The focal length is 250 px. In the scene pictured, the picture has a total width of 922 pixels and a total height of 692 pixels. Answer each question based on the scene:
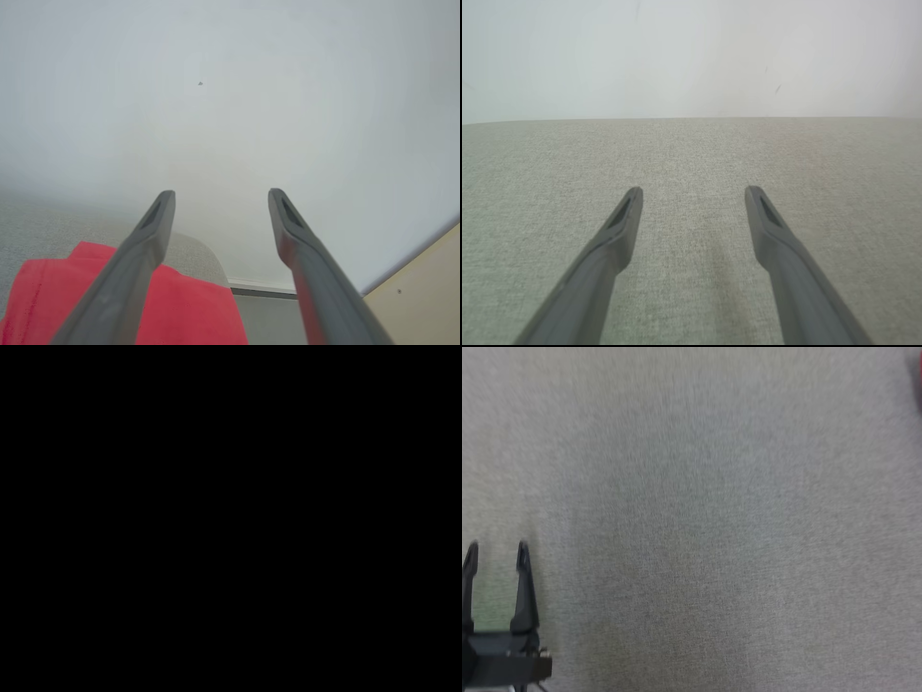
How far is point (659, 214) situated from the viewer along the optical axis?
173 mm

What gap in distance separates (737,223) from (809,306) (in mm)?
106

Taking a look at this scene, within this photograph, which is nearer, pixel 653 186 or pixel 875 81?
pixel 653 186

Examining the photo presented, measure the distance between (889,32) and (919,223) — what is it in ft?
1.582

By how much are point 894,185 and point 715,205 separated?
16.3 cm

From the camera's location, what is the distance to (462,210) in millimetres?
173

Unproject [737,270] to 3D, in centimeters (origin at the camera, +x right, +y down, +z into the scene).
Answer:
(2.6, 5.6, 13.9)

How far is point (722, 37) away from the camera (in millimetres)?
451

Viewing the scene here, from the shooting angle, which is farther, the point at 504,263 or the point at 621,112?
the point at 621,112

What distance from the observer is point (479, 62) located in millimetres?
417

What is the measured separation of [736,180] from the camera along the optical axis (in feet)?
0.681

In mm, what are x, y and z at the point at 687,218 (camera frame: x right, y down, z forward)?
(-3, 31, 171)

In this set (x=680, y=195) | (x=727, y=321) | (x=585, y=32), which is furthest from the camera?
(x=585, y=32)

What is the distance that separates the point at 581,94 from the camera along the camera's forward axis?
0.468 meters

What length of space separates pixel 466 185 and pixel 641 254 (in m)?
0.167

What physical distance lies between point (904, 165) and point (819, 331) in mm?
266

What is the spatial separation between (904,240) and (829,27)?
1.466 feet

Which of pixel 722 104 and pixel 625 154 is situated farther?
pixel 722 104

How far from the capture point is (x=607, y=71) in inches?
17.87

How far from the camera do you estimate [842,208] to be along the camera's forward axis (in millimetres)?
185

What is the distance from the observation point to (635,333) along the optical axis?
0.112 m

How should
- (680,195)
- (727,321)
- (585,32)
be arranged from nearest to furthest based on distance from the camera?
(727,321), (680,195), (585,32)

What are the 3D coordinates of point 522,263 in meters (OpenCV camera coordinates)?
(-0.097, 0.052, 0.138)
